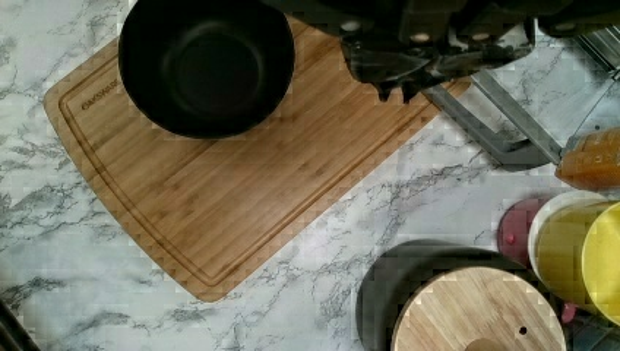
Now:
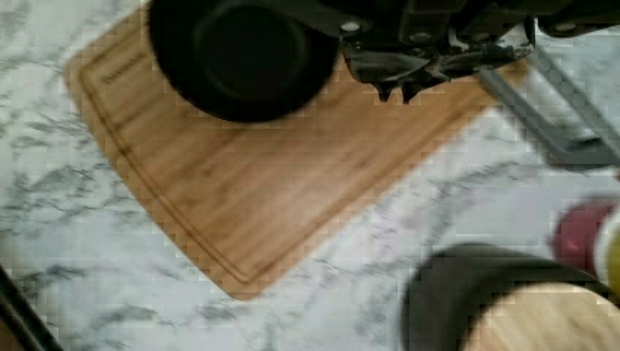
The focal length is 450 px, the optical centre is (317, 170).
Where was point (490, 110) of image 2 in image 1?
[436, 120]
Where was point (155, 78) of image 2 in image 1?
[129, 101]
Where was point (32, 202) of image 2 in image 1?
[15, 220]
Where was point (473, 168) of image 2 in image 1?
[420, 172]
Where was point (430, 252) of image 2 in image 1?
[383, 250]
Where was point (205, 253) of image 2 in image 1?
[174, 260]
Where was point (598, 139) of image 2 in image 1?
[528, 140]
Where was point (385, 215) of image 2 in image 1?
[341, 218]
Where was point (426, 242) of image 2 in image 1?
[380, 241]
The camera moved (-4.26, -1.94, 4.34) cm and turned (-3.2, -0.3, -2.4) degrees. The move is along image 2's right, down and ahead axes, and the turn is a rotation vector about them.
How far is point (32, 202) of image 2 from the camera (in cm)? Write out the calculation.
Match in image 1: (15, 220)
Lens distortion: small
Without the rotation = (15, 220) rotated by (3.2, 0.3, 2.4) degrees = (18, 182)
Shift in y = 182 - 202 = -20 px
Pixels from centre = 182 - 170 = 12 px
Depth = (focal length * move down - pixels from centre * move ahead) / shift = (450 * (-1.94) - 12 * 4.34) / (-20) = (-873 - 52.08) / (-20) = -925.08 / (-20) = 46.3 cm
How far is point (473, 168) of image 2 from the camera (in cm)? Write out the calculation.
Match in image 1: (420, 172)
Lens distortion: small
Without the rotation = (420, 172) rotated by (3.2, 0.3, 2.4) degrees = (423, 151)
Shift in x = 423 - 473 = -50 px
Pixels from centre = 423 - 317 = 106 px
Depth = (focal length * move right - pixels from centre * move ahead) / shift = (450 * (-4.26) - 106 * 4.34) / (-50) = (-1917 - 460.04) / (-50) = -2377.04 / (-50) = 47.5 cm
